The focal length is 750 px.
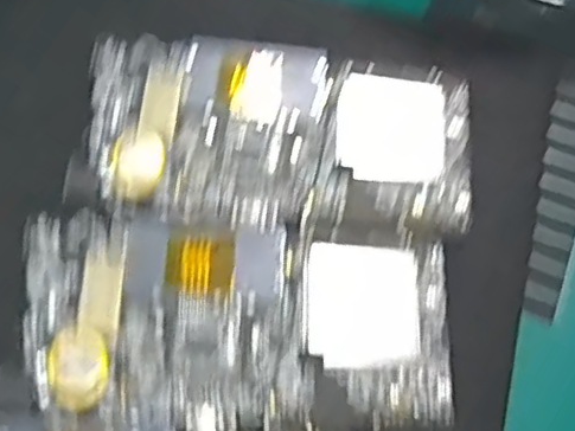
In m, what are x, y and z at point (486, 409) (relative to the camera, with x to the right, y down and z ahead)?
(0.071, 0.069, 0.274)

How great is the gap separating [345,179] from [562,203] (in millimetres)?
93

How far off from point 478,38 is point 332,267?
0.140 m

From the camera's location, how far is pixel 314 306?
28.0 centimetres

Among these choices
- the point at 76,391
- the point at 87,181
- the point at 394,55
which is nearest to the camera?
the point at 76,391

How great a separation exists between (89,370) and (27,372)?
2.2 cm

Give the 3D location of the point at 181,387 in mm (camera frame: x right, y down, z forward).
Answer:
(-37, 60, 268)

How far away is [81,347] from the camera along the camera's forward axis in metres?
0.268

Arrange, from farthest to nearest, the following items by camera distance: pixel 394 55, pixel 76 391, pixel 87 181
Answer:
pixel 394 55 → pixel 87 181 → pixel 76 391

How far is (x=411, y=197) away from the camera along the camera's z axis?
298mm

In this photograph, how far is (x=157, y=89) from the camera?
305 mm

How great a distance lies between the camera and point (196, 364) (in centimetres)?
27.1

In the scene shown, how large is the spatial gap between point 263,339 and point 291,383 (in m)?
0.018

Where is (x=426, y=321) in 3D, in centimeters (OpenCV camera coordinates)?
(5.1, 3.9, 28.1)

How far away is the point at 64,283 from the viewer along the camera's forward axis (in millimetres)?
278

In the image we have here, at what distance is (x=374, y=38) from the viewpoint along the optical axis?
343 millimetres

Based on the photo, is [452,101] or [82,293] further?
[452,101]

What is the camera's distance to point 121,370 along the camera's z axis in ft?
0.882

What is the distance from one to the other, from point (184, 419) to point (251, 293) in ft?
0.163

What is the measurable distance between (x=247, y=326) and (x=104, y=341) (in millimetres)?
50

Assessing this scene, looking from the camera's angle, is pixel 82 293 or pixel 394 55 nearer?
pixel 82 293

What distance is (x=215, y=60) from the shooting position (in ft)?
1.012

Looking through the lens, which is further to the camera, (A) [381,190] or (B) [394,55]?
(B) [394,55]
